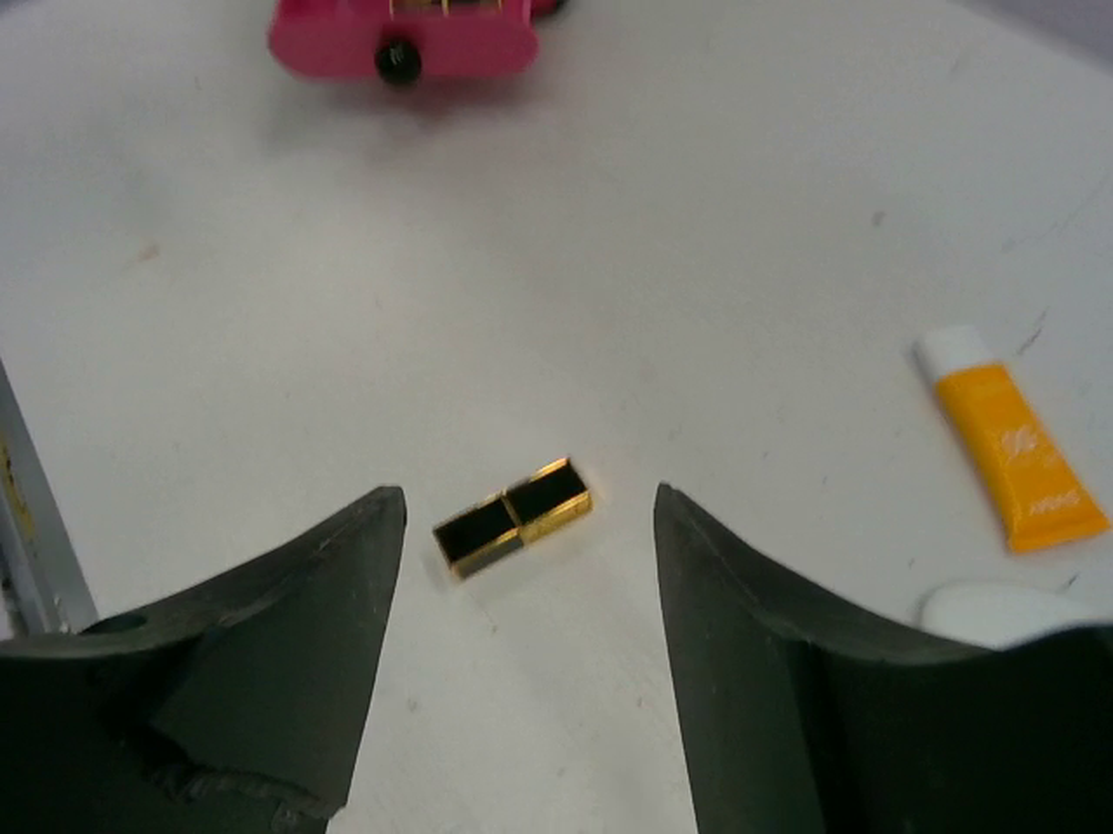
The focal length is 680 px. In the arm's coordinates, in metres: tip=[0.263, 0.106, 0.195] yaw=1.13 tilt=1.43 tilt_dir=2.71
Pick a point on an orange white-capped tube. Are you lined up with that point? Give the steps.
Orange white-capped tube: pixel (1046, 504)
Spot straight below the gripper: (573, 671)
Error right in the image: about 0.215 m
Error up in the image: about 0.065 m
Image right, in the arm's axes = (cos(yaw), sin(yaw)) = (cos(1.13), sin(1.13)) = (0.427, 0.904)
Image up, in the arm's axes = (-sin(yaw), cos(yaw)) = (-0.904, 0.427)
Move = error right * image right + error up * image up = 0.215 * (0.427, 0.904) + 0.065 * (-0.904, 0.427) = (0.033, 0.222) m
New position = tip + move = (0.263, 0.106) + (0.033, 0.222) = (0.296, 0.328) m
Distance to move = sqrt(0.033^2 + 0.222^2) = 0.224 m
Lined up (within 0.02 m)? 0.224 >= 0.02, so no
